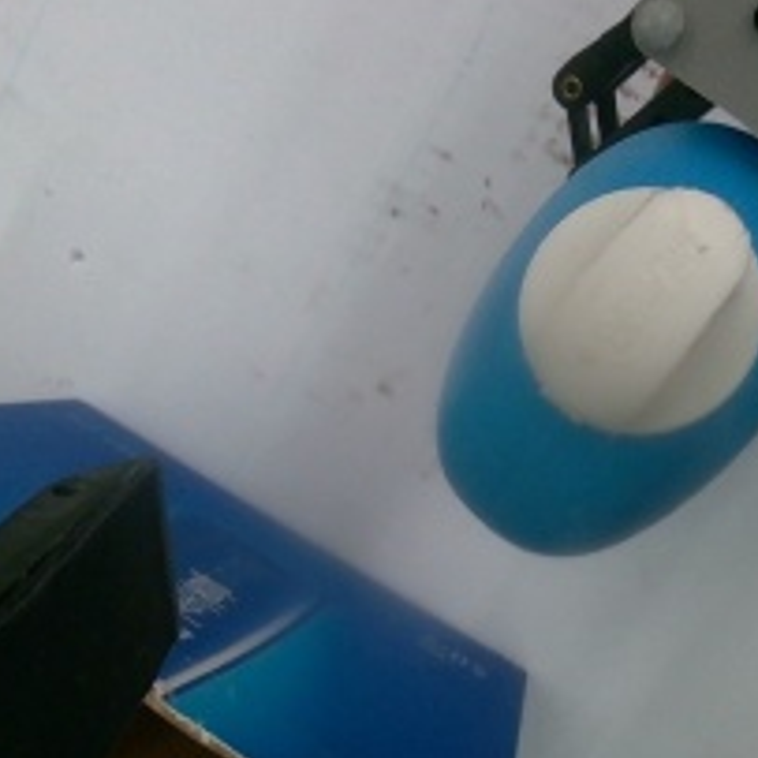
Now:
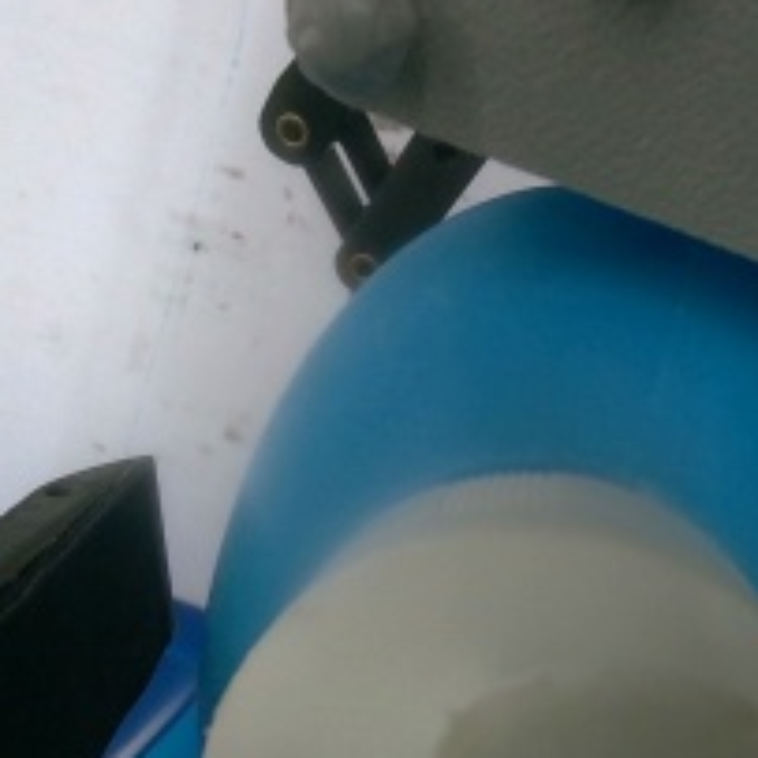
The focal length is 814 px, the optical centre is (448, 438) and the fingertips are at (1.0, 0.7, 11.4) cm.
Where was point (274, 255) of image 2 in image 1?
[462, 233]
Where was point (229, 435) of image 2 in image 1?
[381, 387]
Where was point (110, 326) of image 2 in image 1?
[298, 268]
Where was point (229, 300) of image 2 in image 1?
[412, 265]
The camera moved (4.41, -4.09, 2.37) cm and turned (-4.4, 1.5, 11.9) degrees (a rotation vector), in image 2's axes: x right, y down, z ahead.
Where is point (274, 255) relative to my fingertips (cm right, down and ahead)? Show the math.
In image 1: (462, 233)
Lens distortion: small
Without the rotation = (462, 233) rotated by (4.4, -1.5, -11.9) degrees = (391, 169)
Parallax in x = 391 - 274 = 117 px
Pixels from centre = 391 - 448 = -57 px
Depth = (focal length · move right - pixels from centre · move ahead) / parallax = (814 · 4.41 - (-57) · 2.37) / 117 = (3589.74 - (-135.09)) / 117 = 3724.83 / 117 = 31.8 cm
Right of the camera = (x - centre x) · depth / focal length = (274 - 448) · 31.8 / 814 = -6.8 cm
Down from the camera = (y - centre y) · depth / focal length = (255 - 438) · 31.8 / 814 = -7.1 cm
From the fingertips = (right, down, depth) - fingertips = (-6.8, -7.1, 31.8) - (1.0, 0.7, 11.4) = (-7.8, -7.8, 20.4) cm
Between the fingers? no
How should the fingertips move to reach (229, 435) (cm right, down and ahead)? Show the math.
In image 1: (381, 387)
Lens distortion: small
Without the rotation = (381, 387) rotated by (4.4, -1.5, -11.9) degrees = (343, 341)
Parallax in x = 343 - 229 = 114 px
Pixels from centre = 343 - 448 = -105 px
Depth = (focal length · move right - pixels from centre · move ahead) / parallax = (814 · 4.41 - (-105) · 2.37) / 114 = (3589.74 - (-248.85)) / 114 = 3838.59 / 114 = 33.7 cm
Right of the camera = (x - centre x) · depth / focal length = (229 - 448) · 33.7 / 814 = -9.1 cm
Down from the camera = (y - centre y) · depth / focal length = (435 - 438) · 33.7 / 814 = -0.1 cm
From the fingertips = (right, down, depth) - fingertips = (-9.1, -0.1, 33.7) - (1.0, 0.7, 11.4) = (-10.1, -0.8, 22.3) cm
Between the fingers? no
